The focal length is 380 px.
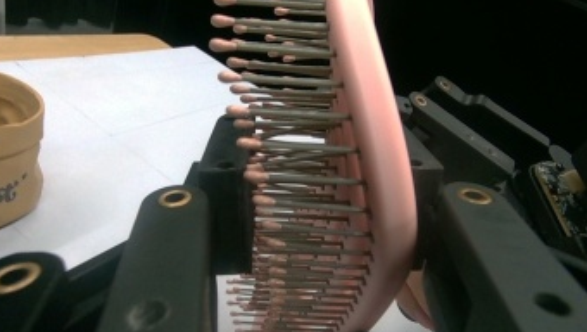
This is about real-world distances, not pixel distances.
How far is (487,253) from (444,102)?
4.43 inches

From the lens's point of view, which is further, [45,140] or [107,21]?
[107,21]

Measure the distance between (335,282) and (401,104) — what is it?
0.269 feet

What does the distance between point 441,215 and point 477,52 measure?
3.610 ft

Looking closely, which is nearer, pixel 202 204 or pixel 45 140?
pixel 202 204

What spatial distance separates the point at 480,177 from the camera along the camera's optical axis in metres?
0.143

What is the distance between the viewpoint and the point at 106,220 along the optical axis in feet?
0.876

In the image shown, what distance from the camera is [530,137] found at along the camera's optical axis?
15.5 cm

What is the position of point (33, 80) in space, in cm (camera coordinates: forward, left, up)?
(36.8, 26.1, 8.6)

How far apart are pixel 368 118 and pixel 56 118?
0.353 meters

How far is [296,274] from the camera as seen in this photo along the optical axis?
0.091 metres

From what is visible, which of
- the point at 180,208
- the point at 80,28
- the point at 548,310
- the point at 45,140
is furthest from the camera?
the point at 80,28

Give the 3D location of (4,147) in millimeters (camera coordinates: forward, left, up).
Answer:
(197, 156, 10)

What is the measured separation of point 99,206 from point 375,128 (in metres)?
0.262

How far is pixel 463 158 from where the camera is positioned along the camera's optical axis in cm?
14.2

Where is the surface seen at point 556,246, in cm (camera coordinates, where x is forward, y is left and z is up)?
(13.0, -9.1, -2.8)

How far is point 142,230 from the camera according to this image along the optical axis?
0.064m

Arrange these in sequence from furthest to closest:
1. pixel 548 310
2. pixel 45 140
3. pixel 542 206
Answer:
pixel 45 140, pixel 542 206, pixel 548 310

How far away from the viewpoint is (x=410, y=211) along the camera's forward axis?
0.072 metres

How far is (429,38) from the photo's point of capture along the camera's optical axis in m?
1.065

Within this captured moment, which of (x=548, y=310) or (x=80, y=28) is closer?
(x=548, y=310)

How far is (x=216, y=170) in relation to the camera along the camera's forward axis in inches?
3.10

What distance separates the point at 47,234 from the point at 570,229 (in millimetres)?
279
